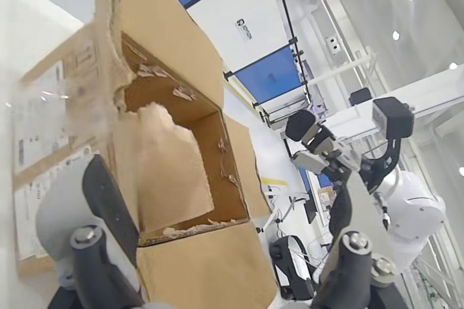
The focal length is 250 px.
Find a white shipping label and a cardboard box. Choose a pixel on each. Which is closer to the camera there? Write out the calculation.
White shipping label: pixel (28, 199), depth: about 25.0 cm
Cardboard box: pixel (142, 53), depth: about 31.6 cm
Comparison: 25.0 < 31.6
Answer: white shipping label
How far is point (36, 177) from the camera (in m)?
0.25
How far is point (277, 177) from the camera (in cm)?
495.2
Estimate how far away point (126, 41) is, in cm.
28.8
